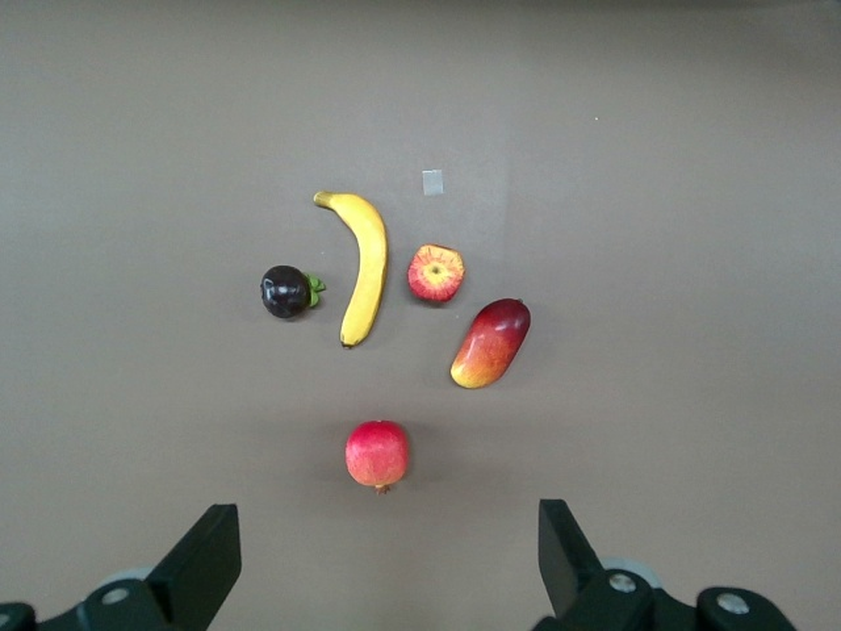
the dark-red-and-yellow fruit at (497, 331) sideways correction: Right by 93mm
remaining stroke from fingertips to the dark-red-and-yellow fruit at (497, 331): 425mm
